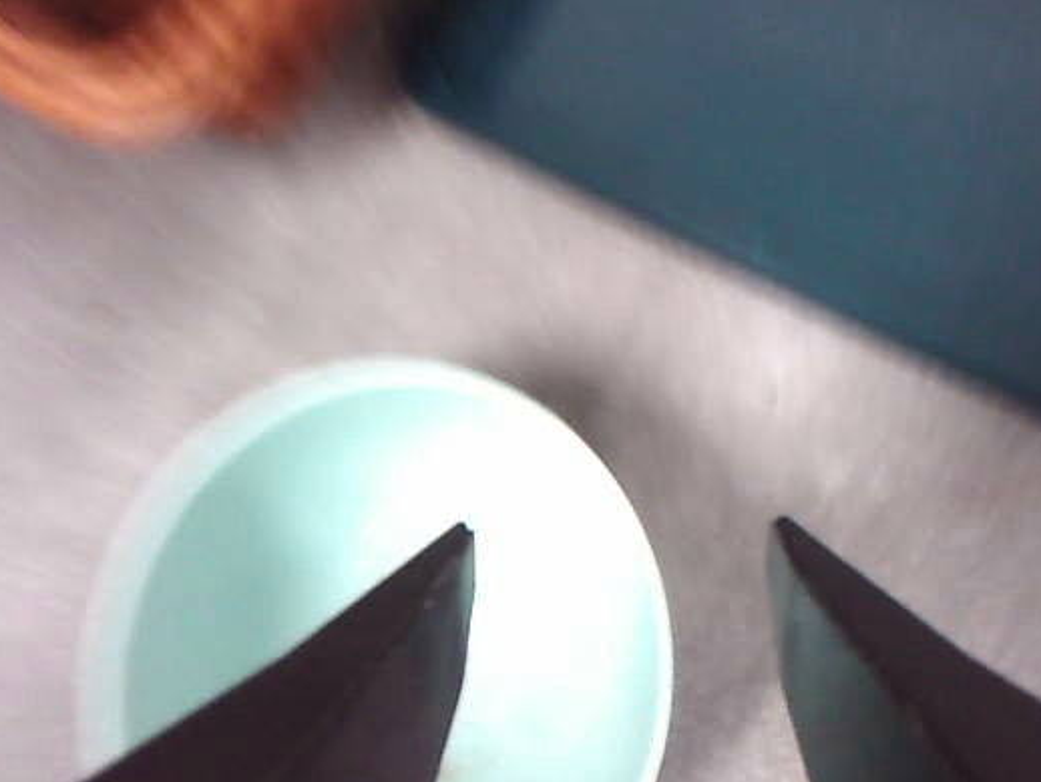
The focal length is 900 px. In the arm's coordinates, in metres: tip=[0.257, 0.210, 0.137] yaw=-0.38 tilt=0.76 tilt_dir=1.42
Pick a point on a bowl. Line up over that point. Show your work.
Bowl: at (316, 485)
Where the gripper would land: (710, 610)
Offset right in the picture: about -0.094 m
Offset up in the picture: about 0.027 m
Picture right, in the arm's axes = (cos(yaw), sin(yaw)) = (cos(-0.38), sin(-0.38)) = (0.929, -0.371)
Picture up, in the arm's axes = (-sin(yaw), cos(yaw)) = (0.371, 0.929)
Move = offset right * picture right + offset up * picture up = -0.094 * (0.929, -0.371) + 0.027 * (0.371, 0.929) = (-0.077, 0.060) m
Target = tip + move = (0.257, 0.210) + (-0.077, 0.060) = (0.180, 0.270) m
Length of the move = sqrt((-0.077)^2 + 0.060^2) = 0.098 m
Lined up to begin with (within 0.02 m)? 0.098 >= 0.02, so no
